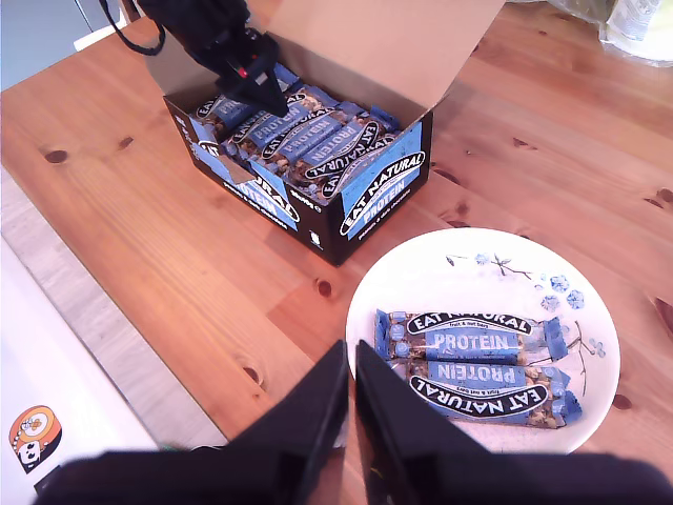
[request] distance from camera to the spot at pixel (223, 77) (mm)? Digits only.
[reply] 395
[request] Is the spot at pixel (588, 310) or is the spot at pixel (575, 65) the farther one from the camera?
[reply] spot at pixel (575, 65)
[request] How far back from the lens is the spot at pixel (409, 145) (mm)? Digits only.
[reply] 421
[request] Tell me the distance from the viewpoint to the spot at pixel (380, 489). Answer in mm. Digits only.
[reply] 93
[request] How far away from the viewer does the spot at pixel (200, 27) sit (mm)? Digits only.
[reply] 367
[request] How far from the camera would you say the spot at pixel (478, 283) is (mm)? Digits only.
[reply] 408
